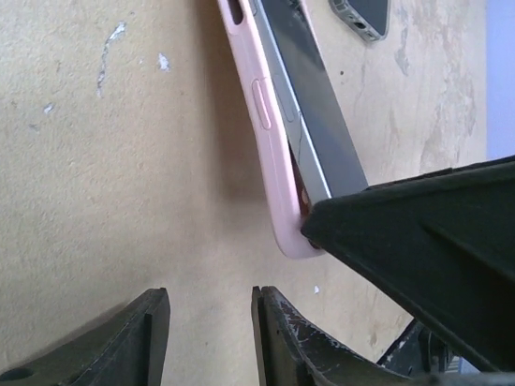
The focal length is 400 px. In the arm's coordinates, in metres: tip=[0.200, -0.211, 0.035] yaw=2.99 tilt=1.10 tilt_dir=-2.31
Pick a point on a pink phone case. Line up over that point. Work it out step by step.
Pink phone case: at (295, 245)
Spot straight below the gripper: (165, 289)
Offset right in the image ~ 0.014 m
Offset up in the image ~ 0.019 m
Image right, in the arm's axes = (cos(yaw), sin(yaw)) = (cos(2.99), sin(2.99)) = (-0.989, 0.151)
Image up, in the arm's axes = (-sin(yaw), cos(yaw)) = (-0.151, -0.989)
Move = offset right * image right + offset up * image up = 0.014 * (-0.989, 0.151) + 0.019 * (-0.151, -0.989) = (-0.017, -0.017) m
Target = tip + move = (0.200, -0.211) + (-0.017, -0.017) = (0.183, -0.228) m
Length of the move = sqrt((-0.017)**2 + (-0.017)**2) = 0.024 m
Lined up to begin with (within 0.02 m)? 0.024 >= 0.02, so no
